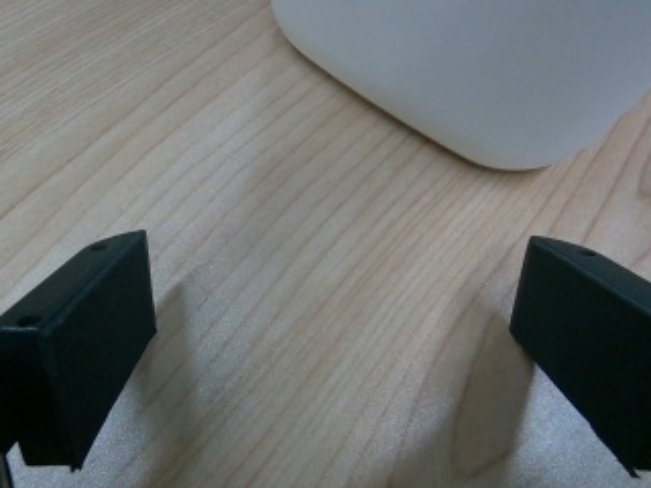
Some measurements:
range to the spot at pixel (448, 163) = 124 mm
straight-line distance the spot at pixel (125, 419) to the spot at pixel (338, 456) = 44 mm
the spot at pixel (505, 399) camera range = 97 mm
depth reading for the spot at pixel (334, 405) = 93 mm
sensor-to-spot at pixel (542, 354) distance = 87 mm
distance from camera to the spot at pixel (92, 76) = 128 mm
